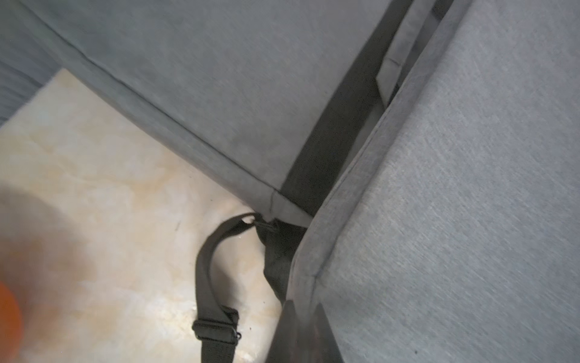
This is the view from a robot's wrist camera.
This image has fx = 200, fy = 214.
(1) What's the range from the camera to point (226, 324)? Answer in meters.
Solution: Approx. 0.164 m
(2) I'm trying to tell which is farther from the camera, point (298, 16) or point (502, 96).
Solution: Point (298, 16)
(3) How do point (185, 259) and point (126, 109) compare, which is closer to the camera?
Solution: Point (126, 109)
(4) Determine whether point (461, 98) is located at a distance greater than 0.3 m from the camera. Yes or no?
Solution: No
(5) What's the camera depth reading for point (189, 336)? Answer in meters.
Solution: Approx. 0.171 m
